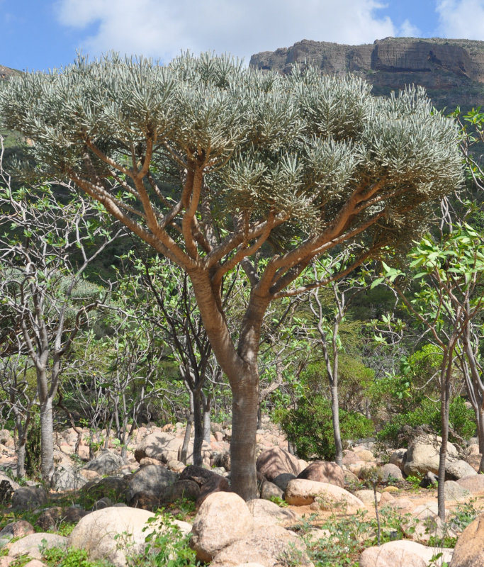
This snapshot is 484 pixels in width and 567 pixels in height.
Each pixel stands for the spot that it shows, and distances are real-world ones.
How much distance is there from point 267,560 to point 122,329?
9425mm

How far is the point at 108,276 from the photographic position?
88.0 feet

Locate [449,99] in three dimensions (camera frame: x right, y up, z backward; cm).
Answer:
(3176, 2813, -7469)

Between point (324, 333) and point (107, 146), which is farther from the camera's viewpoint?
point (324, 333)

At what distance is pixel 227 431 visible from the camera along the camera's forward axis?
1811 centimetres

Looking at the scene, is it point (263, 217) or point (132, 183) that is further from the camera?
point (132, 183)

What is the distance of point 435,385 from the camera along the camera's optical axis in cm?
1316

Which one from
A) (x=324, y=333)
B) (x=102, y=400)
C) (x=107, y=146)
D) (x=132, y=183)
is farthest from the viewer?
(x=132, y=183)

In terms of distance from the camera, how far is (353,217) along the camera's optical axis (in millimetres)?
6273

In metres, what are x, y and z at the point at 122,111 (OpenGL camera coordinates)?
(-1.08, 1.54, -4.39)

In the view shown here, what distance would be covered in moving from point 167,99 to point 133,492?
4.84 metres

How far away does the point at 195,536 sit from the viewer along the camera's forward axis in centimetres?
403

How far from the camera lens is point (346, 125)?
552 cm

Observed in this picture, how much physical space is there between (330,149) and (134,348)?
7.98m

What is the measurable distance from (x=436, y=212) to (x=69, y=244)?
8.47 m

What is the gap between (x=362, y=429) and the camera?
414 inches

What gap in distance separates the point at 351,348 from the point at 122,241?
18.0 metres

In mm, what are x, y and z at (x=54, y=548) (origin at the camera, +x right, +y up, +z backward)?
(-1615, -2285, -4215)

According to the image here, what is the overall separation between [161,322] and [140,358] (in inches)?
86.0

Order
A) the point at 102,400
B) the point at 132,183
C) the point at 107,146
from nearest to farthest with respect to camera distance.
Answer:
1. the point at 107,146
2. the point at 102,400
3. the point at 132,183

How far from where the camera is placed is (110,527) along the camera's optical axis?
168 inches

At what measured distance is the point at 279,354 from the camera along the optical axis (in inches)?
419

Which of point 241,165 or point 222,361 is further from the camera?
point 222,361
